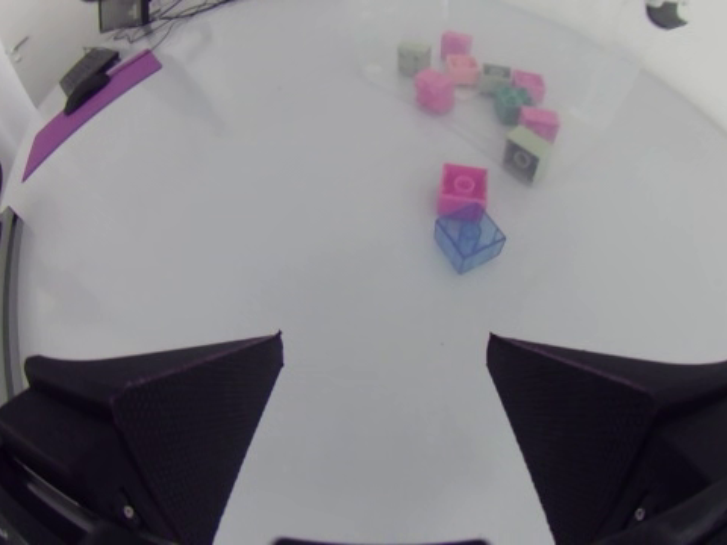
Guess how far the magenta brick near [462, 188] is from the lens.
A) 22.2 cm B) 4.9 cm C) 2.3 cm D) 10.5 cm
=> A)
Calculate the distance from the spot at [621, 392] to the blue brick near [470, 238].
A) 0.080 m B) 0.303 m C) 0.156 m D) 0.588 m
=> C)
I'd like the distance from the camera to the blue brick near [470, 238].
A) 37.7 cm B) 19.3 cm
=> B)
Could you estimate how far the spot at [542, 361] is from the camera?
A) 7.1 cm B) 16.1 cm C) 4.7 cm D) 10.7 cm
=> A)
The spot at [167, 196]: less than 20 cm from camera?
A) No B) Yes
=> A)
